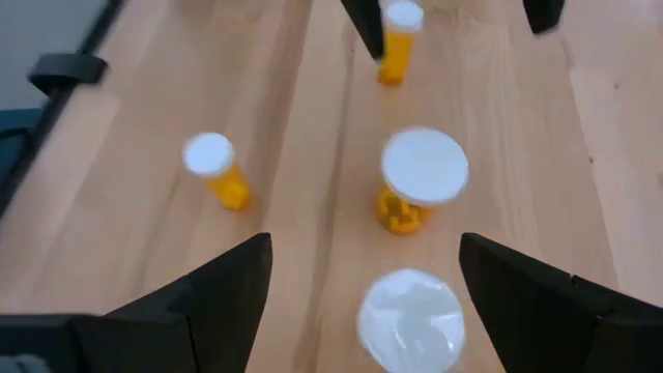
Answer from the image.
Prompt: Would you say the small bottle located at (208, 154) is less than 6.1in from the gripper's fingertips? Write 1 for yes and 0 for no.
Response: 1

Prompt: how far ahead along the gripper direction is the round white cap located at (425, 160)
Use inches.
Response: ~3.0in

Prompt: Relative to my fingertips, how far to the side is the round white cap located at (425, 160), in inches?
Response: right: 1.5in

